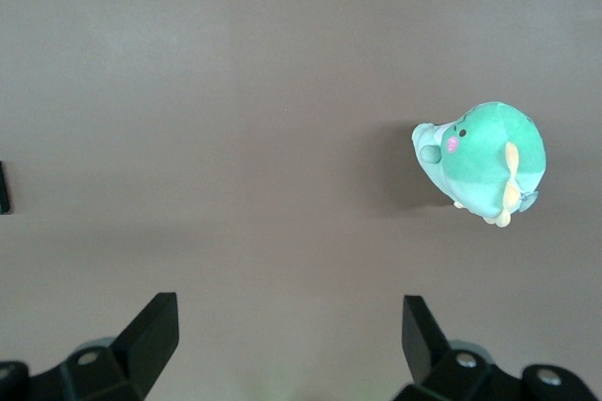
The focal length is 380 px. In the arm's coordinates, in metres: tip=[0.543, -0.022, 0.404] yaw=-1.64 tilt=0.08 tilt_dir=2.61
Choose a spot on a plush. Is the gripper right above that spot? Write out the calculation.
Plush: pixel (485, 157)
Going straight down, the gripper lands at: (319, 153)
Offset right in the picture ≈ 0.172 m
Offset up in the picture ≈ 0.023 m
Picture right, in the arm's axes = (cos(yaw), sin(yaw)) = (cos(-1.64), sin(-1.64)) = (-0.069, -0.998)
Picture up, in the arm's axes = (-sin(yaw), cos(yaw)) = (0.998, -0.069)
Move = offset right * picture right + offset up * picture up = 0.172 * (-0.069, -0.998) + 0.023 * (0.998, -0.069) = (0.011, -0.173) m
New position = tip + move = (0.543, -0.022) + (0.011, -0.173) = (0.554, -0.195) m
Length of the move = sqrt(0.011^2 + (-0.173)^2) = 0.173 m
Lined up (within 0.02 m)? 0.173 >= 0.02, so no
